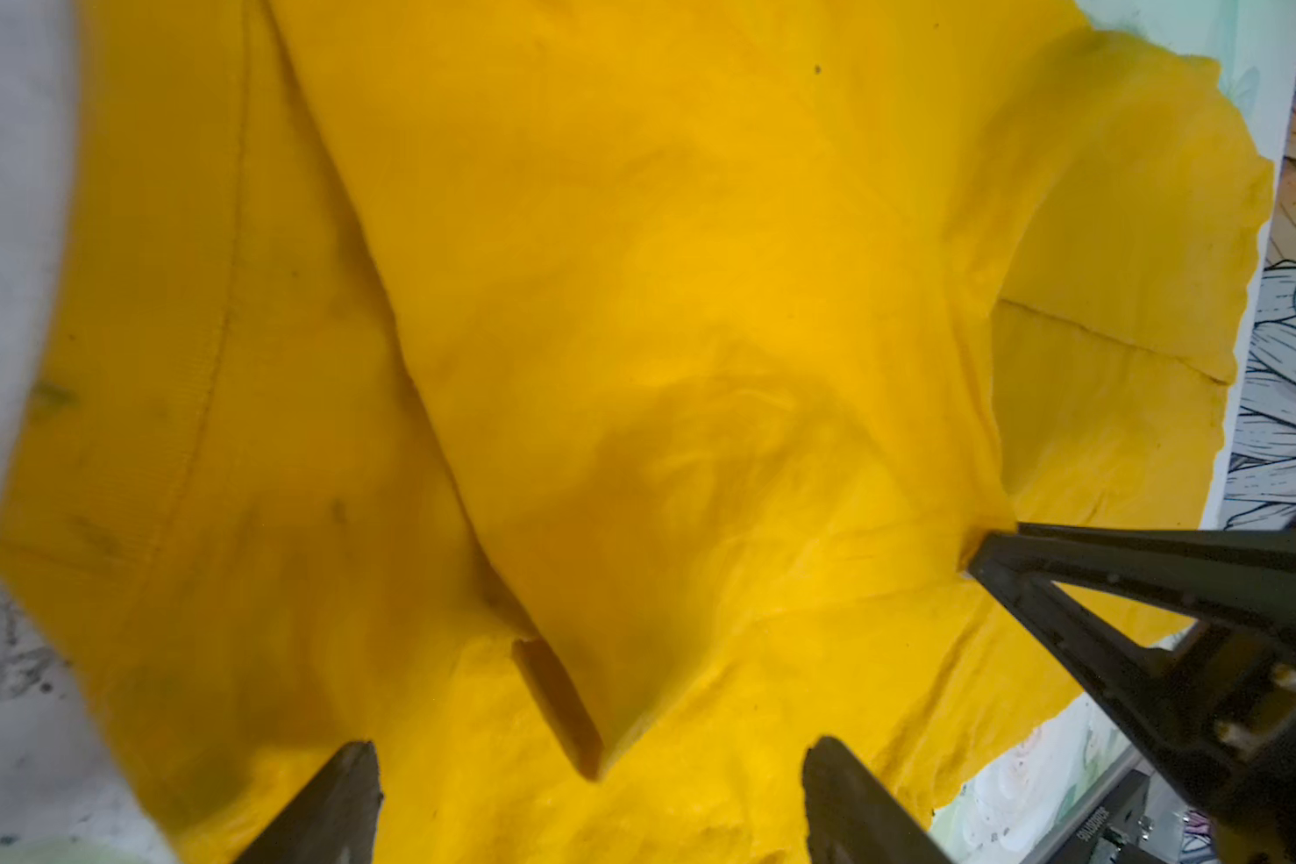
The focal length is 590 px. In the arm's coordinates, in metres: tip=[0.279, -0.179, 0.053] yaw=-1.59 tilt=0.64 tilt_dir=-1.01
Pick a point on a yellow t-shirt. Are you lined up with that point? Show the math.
Yellow t-shirt: pixel (684, 299)
Going straight down, the gripper lands at: (491, 674)
Gap right in the image: about 0.040 m
Gap up in the image: about 0.075 m
Image right, in the arm's axes = (cos(yaw), sin(yaw)) = (cos(-1.59), sin(-1.59)) = (-0.019, -1.000)
Image up, in the arm's axes = (-sin(yaw), cos(yaw)) = (1.000, -0.019)
Move = gap right * image right + gap up * image up = 0.040 * (-0.019, -1.000) + 0.075 * (1.000, -0.019) = (0.074, -0.041) m
Target = tip + move = (0.279, -0.179) + (0.074, -0.041) = (0.353, -0.220) m
Length of the move = sqrt(0.074^2 + (-0.041)^2) = 0.085 m
Lined up (within 0.02 m)? 0.085 >= 0.02, so no
